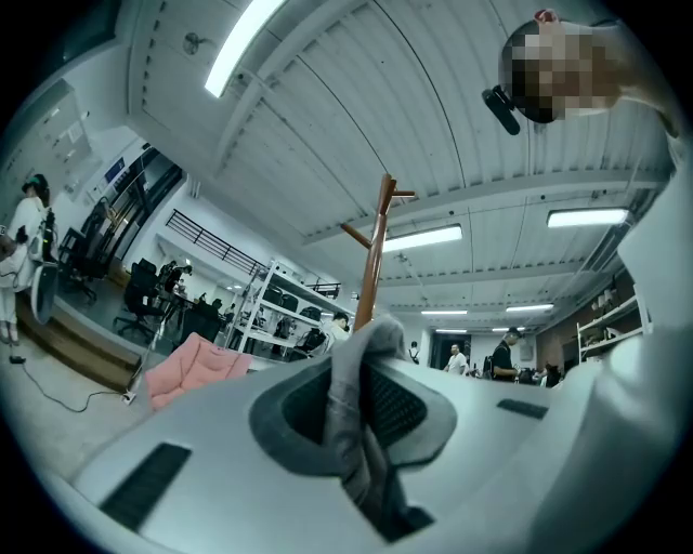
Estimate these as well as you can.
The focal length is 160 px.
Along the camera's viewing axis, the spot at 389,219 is 182 centimeters out.
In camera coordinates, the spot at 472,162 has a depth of 111 centimeters.
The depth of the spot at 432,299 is 382 centimeters.
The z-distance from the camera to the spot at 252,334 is 162 centimeters.
